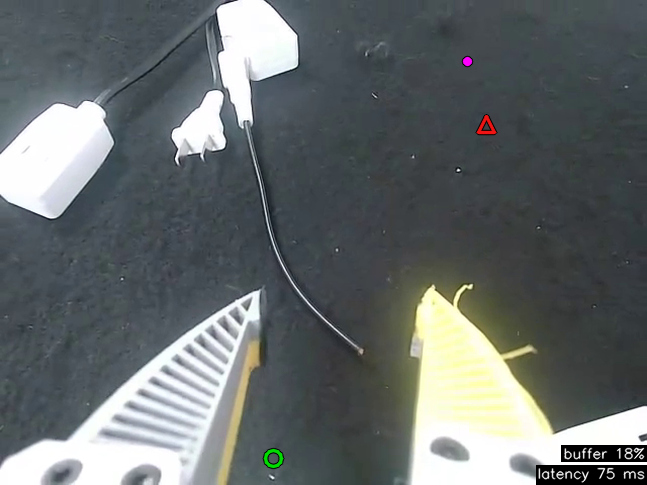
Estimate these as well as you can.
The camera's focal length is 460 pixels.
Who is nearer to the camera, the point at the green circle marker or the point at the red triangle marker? the point at the green circle marker
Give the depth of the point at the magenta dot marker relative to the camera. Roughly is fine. around 27cm
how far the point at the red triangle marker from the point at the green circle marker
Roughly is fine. around 19cm
